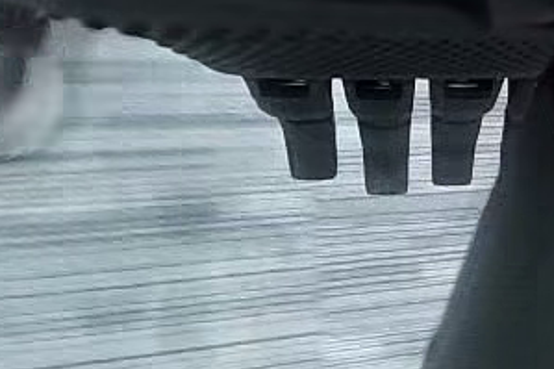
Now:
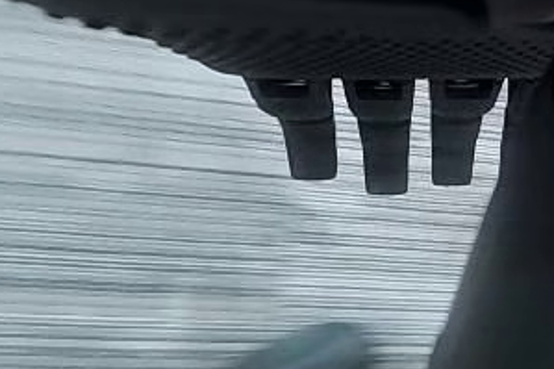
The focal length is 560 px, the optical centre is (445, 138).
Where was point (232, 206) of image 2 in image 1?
[300, 342]
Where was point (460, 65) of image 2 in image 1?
on the gripper
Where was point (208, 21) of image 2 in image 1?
on the gripper
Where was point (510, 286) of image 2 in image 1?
on the gripper
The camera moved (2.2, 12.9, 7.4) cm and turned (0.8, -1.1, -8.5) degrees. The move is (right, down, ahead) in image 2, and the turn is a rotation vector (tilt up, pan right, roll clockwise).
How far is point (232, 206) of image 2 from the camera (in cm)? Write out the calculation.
In image 1: (300, 342)
Lens distortion: small
Corrected for the turn = (300, 342) rotated by (-0.8, 1.1, 8.5) degrees = (282, 327)
Disparity in y = 327 - 206 = 121 px
Pixels from centre = 327 - 138 = 189 px
Depth = (focal length × move down - pixels from centre × move ahead) / disparity = (560 × 12.9 - 189 × 7.4) / 121 = (7224 - 1398.6) / 121 = 5825.4 / 121 = 48.1 cm
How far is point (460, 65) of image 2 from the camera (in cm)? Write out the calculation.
In image 1: it moves with the camera, so can't triangulate
Depth ≈ 8.4 cm
